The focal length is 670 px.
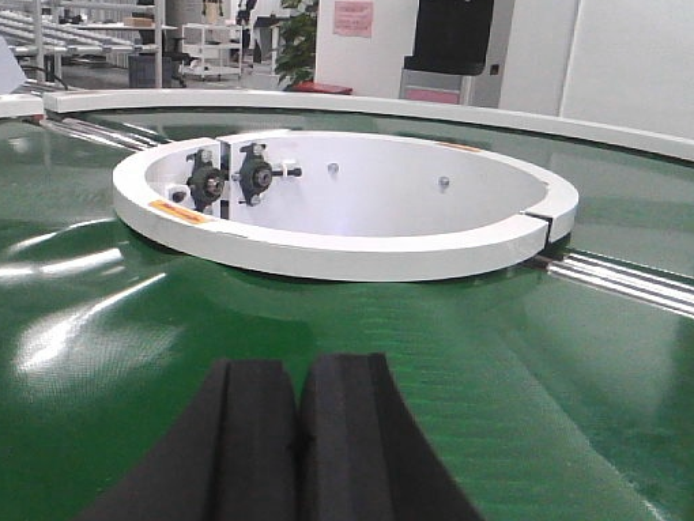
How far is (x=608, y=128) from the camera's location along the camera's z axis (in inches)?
57.10

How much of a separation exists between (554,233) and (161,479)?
726 mm

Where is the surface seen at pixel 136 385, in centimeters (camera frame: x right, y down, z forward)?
(-13.8, 8.3, 44.0)

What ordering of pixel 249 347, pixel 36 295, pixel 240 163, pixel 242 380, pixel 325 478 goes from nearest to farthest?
pixel 325 478 → pixel 242 380 → pixel 249 347 → pixel 36 295 → pixel 240 163

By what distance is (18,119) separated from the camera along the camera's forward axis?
1.258 meters

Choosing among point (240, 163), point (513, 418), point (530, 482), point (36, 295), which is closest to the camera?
point (530, 482)

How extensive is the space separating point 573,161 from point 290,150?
53.2cm

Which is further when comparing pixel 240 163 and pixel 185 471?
pixel 240 163

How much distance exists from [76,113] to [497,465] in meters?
1.231

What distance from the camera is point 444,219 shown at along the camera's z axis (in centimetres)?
112.6

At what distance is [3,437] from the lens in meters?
0.377

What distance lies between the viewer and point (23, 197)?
79.4 centimetres

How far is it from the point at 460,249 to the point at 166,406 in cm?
33.0

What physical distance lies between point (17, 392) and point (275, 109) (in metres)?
1.253

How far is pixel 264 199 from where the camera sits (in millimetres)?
1114

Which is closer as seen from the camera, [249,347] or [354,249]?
[249,347]

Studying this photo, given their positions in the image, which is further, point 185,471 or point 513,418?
point 513,418

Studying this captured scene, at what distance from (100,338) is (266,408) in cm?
42.4

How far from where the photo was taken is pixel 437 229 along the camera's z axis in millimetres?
1134

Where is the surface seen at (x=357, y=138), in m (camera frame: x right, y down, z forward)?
(0.019, -0.211, 1.151)

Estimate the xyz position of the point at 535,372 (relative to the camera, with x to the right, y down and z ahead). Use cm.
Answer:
(13.8, 8.1, 51.0)

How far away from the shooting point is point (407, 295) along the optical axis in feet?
2.011

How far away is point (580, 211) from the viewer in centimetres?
94.8
